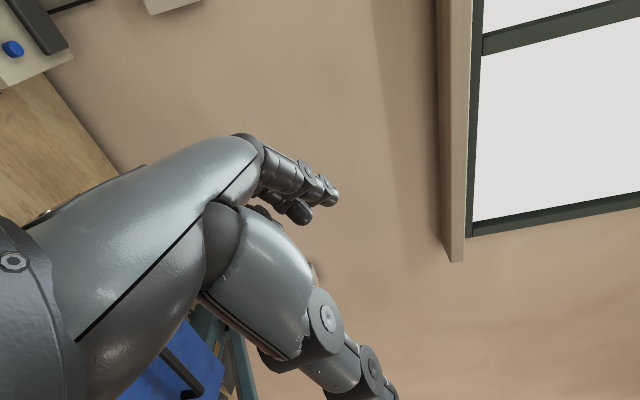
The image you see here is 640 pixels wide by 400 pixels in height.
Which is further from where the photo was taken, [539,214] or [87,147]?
[539,214]

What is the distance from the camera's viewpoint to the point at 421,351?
119.5 centimetres

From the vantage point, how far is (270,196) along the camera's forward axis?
198 mm

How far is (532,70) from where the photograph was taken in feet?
1.881

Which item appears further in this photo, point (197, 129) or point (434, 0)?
point (197, 129)

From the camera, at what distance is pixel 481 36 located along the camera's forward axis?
516 mm

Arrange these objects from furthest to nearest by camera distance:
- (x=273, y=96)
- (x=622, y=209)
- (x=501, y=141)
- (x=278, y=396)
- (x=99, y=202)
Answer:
(x=278, y=396), (x=622, y=209), (x=501, y=141), (x=273, y=96), (x=99, y=202)

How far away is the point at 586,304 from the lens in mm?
1027

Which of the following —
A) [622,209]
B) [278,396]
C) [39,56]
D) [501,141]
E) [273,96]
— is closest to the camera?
[39,56]

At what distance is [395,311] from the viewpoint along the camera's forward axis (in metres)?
1.034

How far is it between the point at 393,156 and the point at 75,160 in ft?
2.015

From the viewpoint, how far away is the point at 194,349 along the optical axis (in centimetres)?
57.2

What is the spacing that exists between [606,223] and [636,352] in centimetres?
82.1

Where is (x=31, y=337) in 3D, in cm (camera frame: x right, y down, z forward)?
(-4.0, 1.9, 4.4)

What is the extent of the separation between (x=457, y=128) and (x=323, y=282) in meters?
0.570

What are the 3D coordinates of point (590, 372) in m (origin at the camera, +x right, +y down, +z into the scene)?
(1.113, 0.710, 1.322)

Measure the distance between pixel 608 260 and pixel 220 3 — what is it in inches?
45.09

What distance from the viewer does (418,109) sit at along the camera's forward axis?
2.037ft

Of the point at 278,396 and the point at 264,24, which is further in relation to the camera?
the point at 278,396

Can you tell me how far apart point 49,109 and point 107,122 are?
0.288ft

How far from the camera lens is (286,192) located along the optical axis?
167 millimetres

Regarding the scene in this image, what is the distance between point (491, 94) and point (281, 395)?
55.91 inches

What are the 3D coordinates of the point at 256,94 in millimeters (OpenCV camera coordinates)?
(-118, -196, 598)
